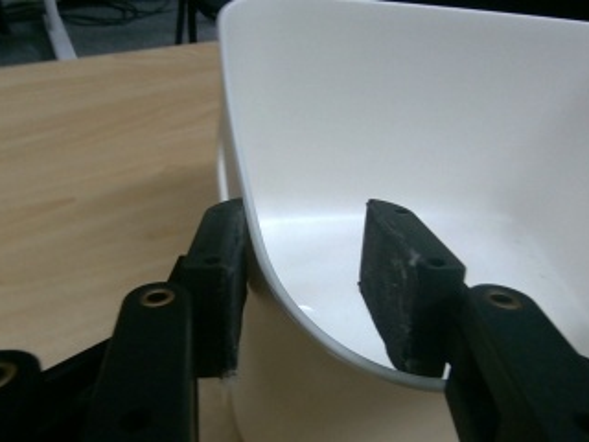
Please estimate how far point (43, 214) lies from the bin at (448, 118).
273mm
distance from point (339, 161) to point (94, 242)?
167mm
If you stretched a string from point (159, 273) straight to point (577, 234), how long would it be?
274mm
